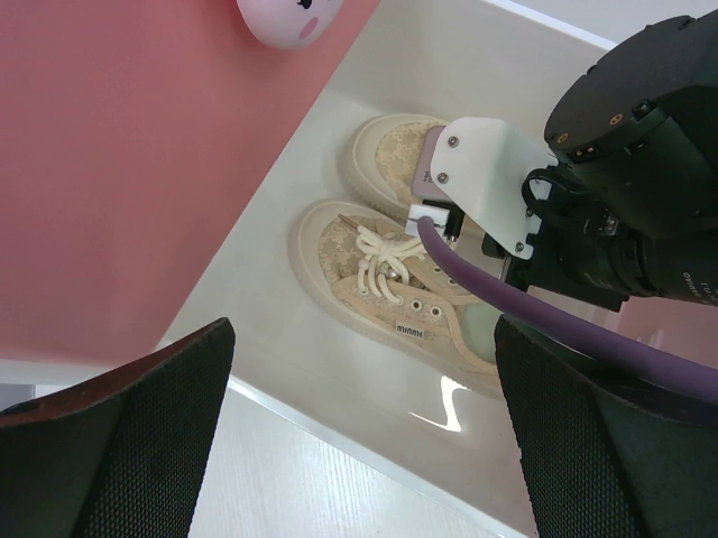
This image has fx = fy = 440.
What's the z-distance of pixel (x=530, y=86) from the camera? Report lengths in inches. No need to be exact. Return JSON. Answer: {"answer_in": 13}
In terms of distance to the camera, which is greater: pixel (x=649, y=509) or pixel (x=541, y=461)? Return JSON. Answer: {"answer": "pixel (x=541, y=461)"}
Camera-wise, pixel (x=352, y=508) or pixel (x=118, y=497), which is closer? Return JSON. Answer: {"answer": "pixel (x=118, y=497)"}
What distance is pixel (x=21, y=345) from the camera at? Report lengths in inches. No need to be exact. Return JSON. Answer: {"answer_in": 6}
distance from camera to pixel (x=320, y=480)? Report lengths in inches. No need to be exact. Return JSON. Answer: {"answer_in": 18}
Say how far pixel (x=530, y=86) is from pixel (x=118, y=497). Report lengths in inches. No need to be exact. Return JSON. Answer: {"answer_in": 14}
